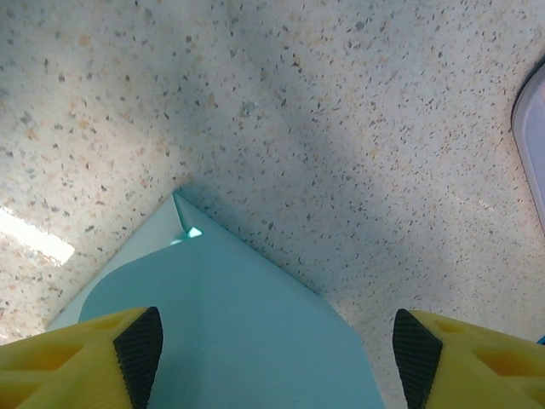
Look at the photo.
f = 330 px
- At what distance from the camera does the spot at (516, 94) appear in cm? No need to be exact. Format: JSON
- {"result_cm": 24}
- Can you tell how far the spot at (76, 127) is from the camera in cm? No need to be exact. Format: JSON
- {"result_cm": 14}
- Range to the spot at (163, 112) in cm? No need to be exact. Format: JSON
- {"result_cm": 15}
- distance from camera to the spot at (361, 290) in cm? No need to be exact. Format: JSON
- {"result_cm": 27}
- what depth is the spot at (266, 200) at
Measure in cm. No need to be exact. Format: JSON
- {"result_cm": 19}
- Work out how far the spot at (422, 100) is from the camera's viewpoint. Measure in cm. No need to be exact. Format: JSON
- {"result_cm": 21}
- How far from the camera would you say the spot at (71, 229) is in cm? No need to be exact. Format: JSON
- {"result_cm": 15}
